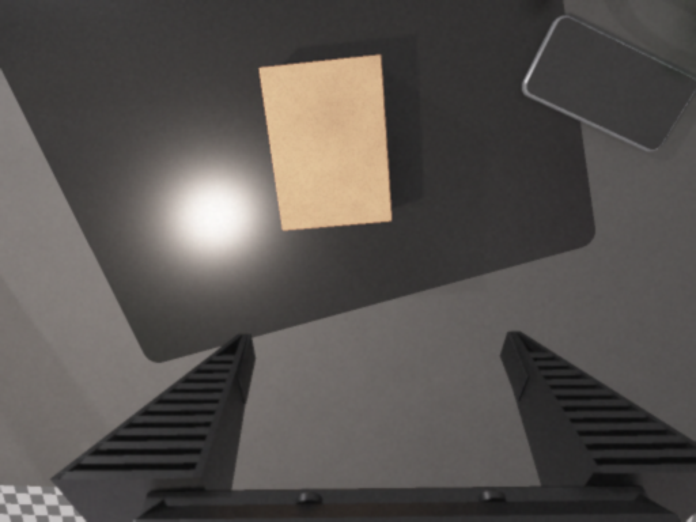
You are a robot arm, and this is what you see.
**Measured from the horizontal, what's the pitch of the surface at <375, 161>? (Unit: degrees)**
0°

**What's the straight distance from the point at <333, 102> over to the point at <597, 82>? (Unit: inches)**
9.7 in

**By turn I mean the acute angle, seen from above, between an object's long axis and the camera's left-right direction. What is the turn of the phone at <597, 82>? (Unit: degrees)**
23°

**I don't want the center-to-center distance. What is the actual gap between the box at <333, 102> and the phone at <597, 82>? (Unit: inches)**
5.3 in

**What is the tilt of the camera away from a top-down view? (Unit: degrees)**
17°

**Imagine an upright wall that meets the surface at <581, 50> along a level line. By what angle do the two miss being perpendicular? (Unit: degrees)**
0°

